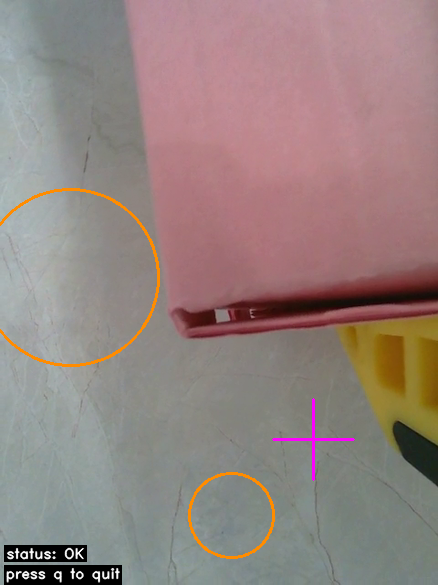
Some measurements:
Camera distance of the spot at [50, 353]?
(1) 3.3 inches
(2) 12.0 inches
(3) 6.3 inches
(3) 6.3 inches

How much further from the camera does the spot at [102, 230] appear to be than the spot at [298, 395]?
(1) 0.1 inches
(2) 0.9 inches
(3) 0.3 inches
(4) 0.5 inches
(2) 0.9 inches

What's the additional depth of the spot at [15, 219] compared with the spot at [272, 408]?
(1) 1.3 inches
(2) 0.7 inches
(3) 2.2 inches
(1) 1.3 inches

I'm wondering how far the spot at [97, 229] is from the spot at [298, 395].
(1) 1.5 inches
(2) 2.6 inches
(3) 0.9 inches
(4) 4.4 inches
(4) 4.4 inches

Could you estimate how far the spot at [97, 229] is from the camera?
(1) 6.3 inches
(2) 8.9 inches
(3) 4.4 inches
(1) 6.3 inches

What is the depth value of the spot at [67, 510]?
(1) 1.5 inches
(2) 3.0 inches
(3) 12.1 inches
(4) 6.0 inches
(4) 6.0 inches

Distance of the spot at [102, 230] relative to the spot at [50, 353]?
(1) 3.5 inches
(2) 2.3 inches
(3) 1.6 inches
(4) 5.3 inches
(2) 2.3 inches

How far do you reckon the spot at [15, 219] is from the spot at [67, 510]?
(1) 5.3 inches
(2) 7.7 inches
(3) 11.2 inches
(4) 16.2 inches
(1) 5.3 inches

